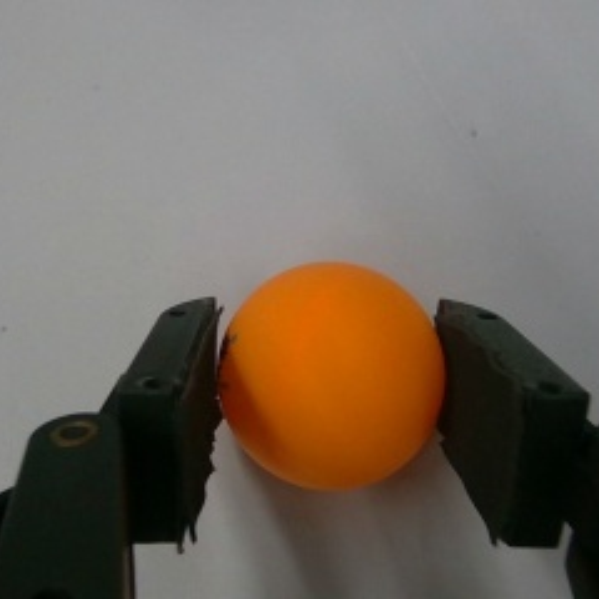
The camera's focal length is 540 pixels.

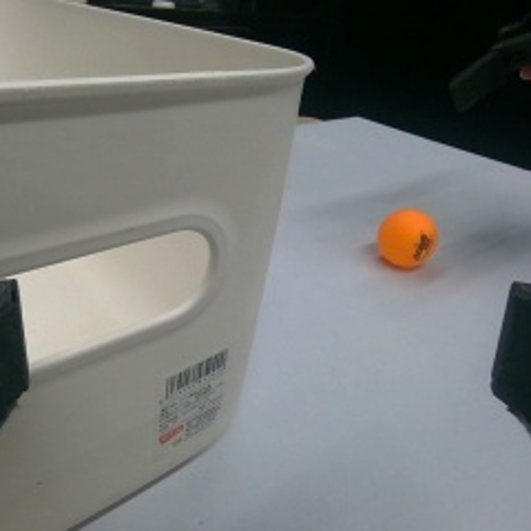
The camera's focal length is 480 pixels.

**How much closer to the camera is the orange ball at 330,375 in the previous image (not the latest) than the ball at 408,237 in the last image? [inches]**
9.6

